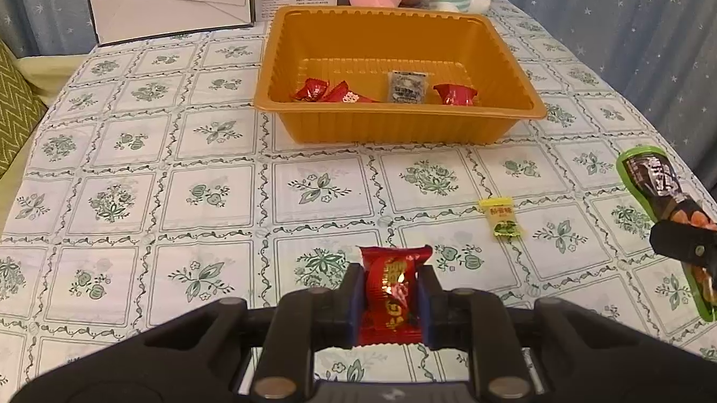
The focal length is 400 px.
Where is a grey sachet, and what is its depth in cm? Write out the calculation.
Pixel: (406, 87)
Edge pixels: (388, 86), (426, 88)
Apparent span = sqrt((426 - 388)^2 + (88 - 86)^2) = 38 px
True span: about 4.2 cm
Distance = focal length * true span / apparent span = 400 * 4.2 / 38 = 44.2 cm
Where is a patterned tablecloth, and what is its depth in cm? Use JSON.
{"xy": [189, 191], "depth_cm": 32.3}
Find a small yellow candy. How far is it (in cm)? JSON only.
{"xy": [501, 218], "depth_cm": 32.7}
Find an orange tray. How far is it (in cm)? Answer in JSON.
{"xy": [399, 124], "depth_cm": 36.4}
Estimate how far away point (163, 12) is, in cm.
49.4
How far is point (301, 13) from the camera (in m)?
0.45
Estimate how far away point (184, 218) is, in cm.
30.2
